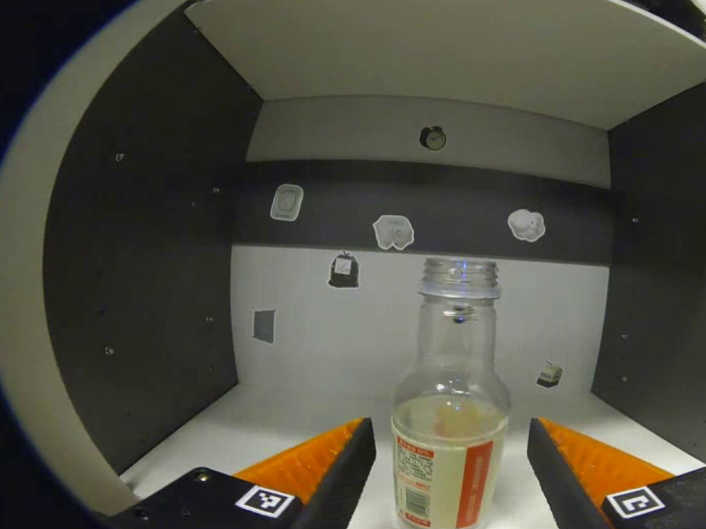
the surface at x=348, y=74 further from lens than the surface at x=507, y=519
Yes.
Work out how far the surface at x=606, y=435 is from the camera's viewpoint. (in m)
Roughly 0.202 meters.
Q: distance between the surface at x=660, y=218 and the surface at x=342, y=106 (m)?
Roughly 0.407 meters.
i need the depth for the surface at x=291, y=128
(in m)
Roughly 0.383 meters.
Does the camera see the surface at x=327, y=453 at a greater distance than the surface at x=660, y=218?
No.
